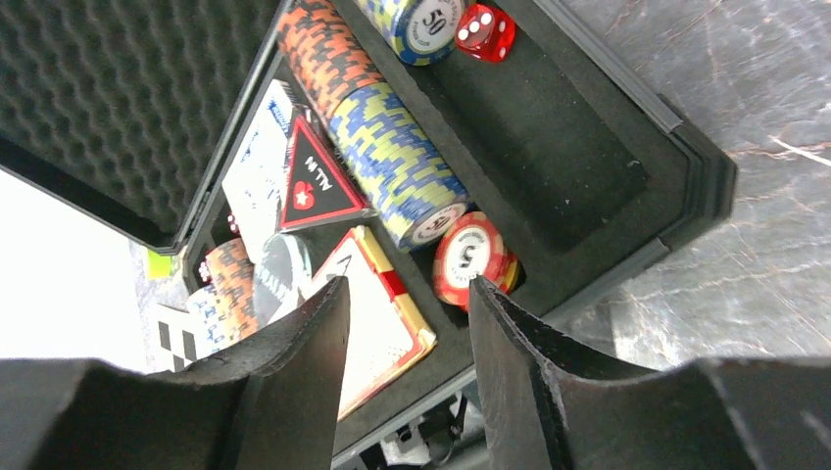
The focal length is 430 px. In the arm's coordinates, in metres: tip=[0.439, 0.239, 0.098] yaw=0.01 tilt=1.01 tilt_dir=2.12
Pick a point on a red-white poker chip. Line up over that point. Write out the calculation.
Red-white poker chip: at (471, 255)
Spot straight below the gripper: (461, 272)
Error right in the image: about 0.004 m
Error up in the image: about 0.008 m
Image right, in the arm's axes = (cos(yaw), sin(yaw)) = (cos(0.01), sin(0.01)) = (1.000, 0.010)
Image up, in the arm's axes = (-sin(yaw), cos(yaw)) = (-0.010, 1.000)
Move = error right * image right + error up * image up = 0.004 * (1.000, 0.010) + 0.008 * (-0.010, 1.000) = (0.004, 0.008) m
New position = tip + move = (0.439, 0.239) + (0.004, 0.008) = (0.443, 0.247) m
Length of the move = sqrt(0.004^2 + 0.008^2) = 0.009 m
Lined up already (within 0.02 m)? 0.009 < 0.02, so yes
